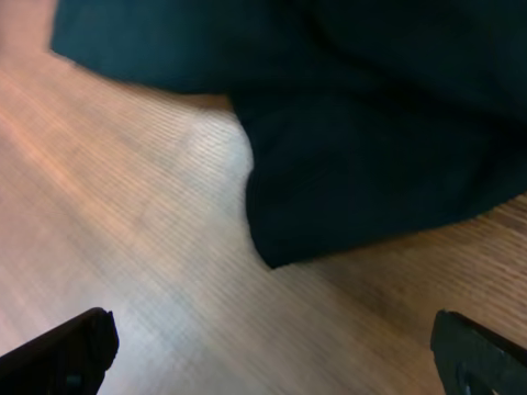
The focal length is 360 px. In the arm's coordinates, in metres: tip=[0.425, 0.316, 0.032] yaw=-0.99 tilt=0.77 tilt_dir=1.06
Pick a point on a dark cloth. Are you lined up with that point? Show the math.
Dark cloth: at (421, 104)
Where the gripper would land, going straight down: (321, 315)
Gap right in the image ≈ 0.041 m
Gap up in the image ≈ 0.077 m
Image right, in the arm's axes = (cos(yaw), sin(yaw)) = (cos(-0.99), sin(-0.99)) = (0.549, -0.836)
Image up, in the arm's axes = (-sin(yaw), cos(yaw)) = (0.836, 0.549)
Move = gap right × image right + gap up × image up = 0.041 × (0.549, -0.836) + 0.077 × (0.836, 0.549) = (0.087, 0.008) m
Target = tip + move = (0.425, 0.316) + (0.087, 0.008) = (0.512, 0.324) m
Length of the move = √(0.087² + 0.008²) = 0.087 m
Lined up (within 0.02 m)? 0.087 ≥ 0.02, so no
